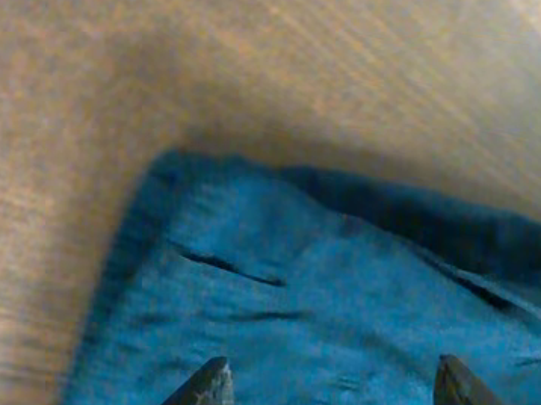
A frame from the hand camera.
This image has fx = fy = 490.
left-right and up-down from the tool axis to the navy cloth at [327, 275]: Left: 0.004 meters / down: 0.052 meters
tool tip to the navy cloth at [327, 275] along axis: 0.113 meters
